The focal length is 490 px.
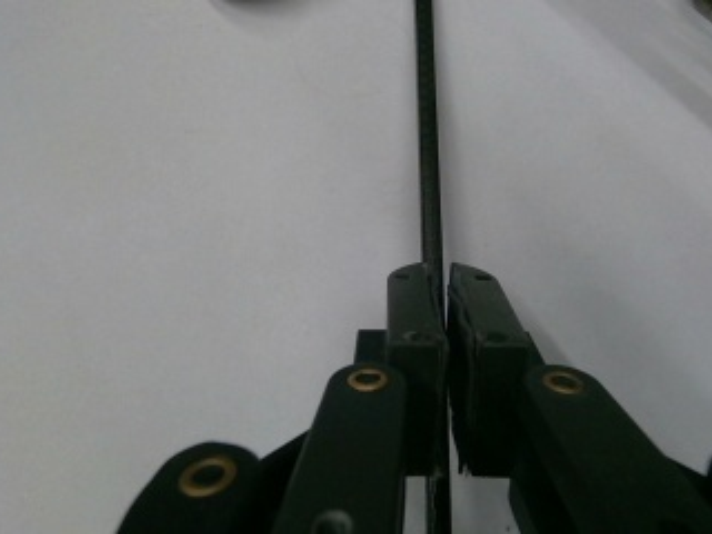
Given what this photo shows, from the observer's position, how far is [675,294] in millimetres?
116

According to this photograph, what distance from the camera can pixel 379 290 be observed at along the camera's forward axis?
0.129m

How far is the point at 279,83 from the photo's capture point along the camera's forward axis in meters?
0.163

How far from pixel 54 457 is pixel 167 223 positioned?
6.7cm

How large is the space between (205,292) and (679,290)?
0.125m

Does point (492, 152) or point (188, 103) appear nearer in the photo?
point (492, 152)

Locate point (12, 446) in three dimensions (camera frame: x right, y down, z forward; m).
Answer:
(-0.086, 0.045, 0.127)

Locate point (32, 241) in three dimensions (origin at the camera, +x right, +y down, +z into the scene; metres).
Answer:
(-0.097, -0.008, 0.152)

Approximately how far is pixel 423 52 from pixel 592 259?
3.39 inches

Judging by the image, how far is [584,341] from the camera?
115 mm

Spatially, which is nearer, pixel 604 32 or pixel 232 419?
pixel 232 419

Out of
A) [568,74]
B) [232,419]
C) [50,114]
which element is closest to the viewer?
[232,419]

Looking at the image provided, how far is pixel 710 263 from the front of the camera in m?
0.118

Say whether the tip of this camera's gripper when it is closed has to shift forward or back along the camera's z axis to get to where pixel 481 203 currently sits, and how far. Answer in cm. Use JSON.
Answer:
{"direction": "forward", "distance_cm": 2.3}

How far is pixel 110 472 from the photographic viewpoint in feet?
0.397

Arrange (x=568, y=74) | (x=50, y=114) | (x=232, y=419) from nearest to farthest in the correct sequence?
(x=232, y=419) → (x=568, y=74) → (x=50, y=114)

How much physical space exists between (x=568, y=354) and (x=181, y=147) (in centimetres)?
13.0

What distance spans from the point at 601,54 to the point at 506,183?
58 mm

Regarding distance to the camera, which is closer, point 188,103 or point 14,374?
point 14,374

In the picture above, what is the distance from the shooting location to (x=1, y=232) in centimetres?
15.5

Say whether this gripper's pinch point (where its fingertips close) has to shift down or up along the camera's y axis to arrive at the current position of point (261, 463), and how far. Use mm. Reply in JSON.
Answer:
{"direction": "down", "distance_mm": 17}

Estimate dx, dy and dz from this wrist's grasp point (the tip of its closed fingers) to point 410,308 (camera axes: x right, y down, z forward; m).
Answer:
(-0.007, 0.001, -0.028)

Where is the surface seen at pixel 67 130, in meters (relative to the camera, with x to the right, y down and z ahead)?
(-0.096, -0.046, 0.168)

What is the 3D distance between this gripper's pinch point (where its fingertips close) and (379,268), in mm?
23

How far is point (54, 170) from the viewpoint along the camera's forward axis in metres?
0.162

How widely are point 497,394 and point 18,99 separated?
0.192m

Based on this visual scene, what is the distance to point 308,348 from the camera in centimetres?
12.6
